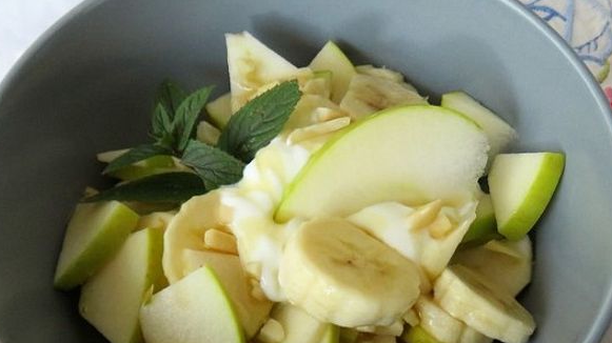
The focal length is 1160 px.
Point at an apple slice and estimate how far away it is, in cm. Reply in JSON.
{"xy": [391, 164], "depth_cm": 27.3}
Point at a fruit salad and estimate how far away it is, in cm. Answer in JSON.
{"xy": [311, 260], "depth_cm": 25.3}
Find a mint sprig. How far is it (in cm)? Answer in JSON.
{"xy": [195, 152], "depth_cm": 28.3}
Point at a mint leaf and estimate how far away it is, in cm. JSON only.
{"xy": [154, 189], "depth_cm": 28.6}
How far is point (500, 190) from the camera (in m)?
0.286
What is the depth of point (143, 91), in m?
0.305
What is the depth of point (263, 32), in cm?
30.6
